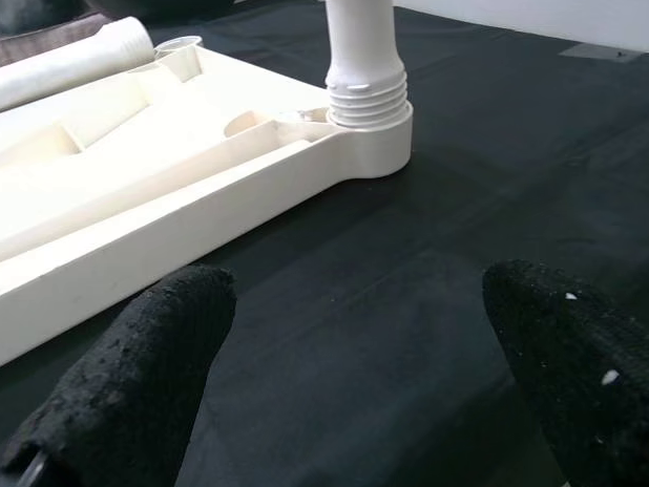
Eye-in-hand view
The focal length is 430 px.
range the spot at x=302, y=469 to the spot at x=624, y=168 (cm): 24.0
depth gap the spot at x=624, y=168 vs the spot at x=368, y=406 (cm): 8.4
front-most of the spot at x=302, y=469, the spot at x=424, y=332: spot at x=302, y=469
depth to the spot at x=381, y=191 (cm): 26.2
spatial distance the spot at x=368, y=406 to the spot at x=381, y=191 (cm): 13.7
farther from camera (the spot at x=83, y=33 vs the spot at x=434, y=470): spot at x=83, y=33
the spot at x=424, y=332 → the spot at x=83, y=33 length (cm): 101.0
